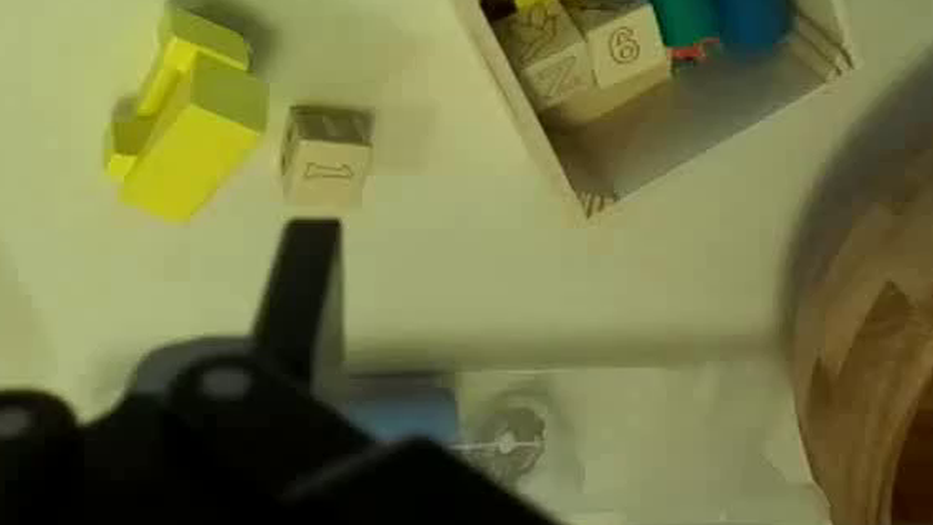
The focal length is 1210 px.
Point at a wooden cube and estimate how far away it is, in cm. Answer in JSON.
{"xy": [328, 158], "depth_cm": 48.1}
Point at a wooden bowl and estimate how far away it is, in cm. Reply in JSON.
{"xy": [909, 270], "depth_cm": 45.4}
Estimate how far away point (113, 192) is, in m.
0.495
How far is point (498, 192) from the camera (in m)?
0.542
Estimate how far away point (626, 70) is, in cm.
48.3
